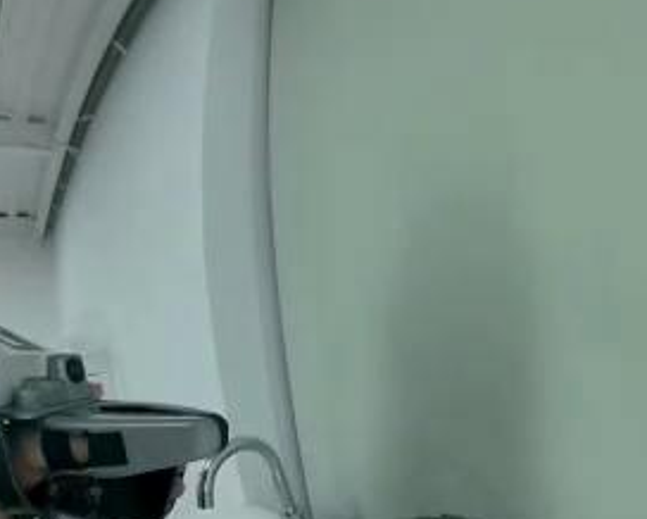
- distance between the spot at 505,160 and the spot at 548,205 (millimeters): 99
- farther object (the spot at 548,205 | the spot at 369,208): spot at 369,208
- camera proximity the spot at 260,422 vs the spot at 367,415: spot at 367,415
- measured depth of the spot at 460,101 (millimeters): 561
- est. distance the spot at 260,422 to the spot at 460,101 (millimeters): 760
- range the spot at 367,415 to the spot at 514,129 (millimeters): 566
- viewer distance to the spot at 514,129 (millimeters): 487
